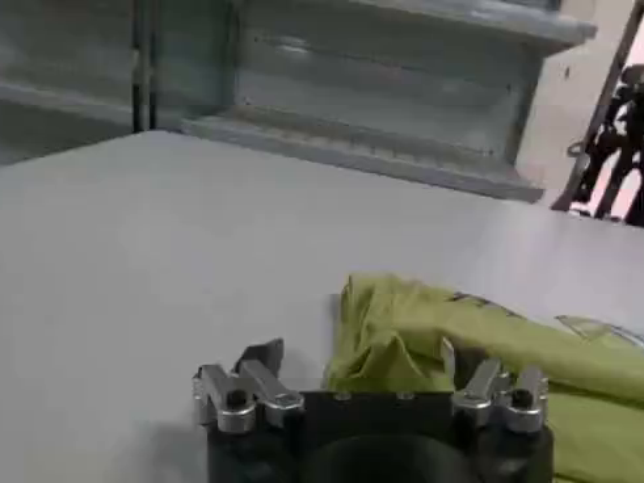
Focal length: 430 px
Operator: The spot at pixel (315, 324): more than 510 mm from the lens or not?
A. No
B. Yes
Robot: A
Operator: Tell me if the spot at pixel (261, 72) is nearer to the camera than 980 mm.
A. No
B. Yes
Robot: A
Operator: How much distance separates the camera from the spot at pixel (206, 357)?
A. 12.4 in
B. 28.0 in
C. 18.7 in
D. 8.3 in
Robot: D
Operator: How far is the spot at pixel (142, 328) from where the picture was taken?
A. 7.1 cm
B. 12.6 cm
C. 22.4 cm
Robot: C
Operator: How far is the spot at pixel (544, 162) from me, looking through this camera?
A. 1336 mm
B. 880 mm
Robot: A
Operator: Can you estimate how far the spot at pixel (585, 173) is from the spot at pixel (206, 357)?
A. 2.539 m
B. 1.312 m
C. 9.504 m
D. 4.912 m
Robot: B
